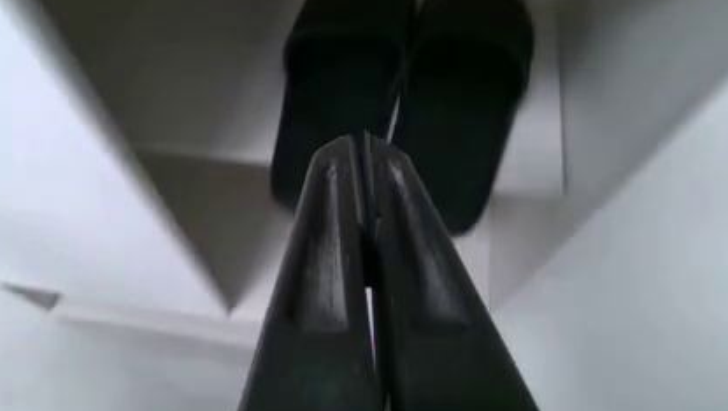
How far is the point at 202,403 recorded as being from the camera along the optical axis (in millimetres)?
648

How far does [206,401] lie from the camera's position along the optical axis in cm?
64.8

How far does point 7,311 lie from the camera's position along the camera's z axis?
705mm

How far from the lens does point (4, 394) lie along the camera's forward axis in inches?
25.93
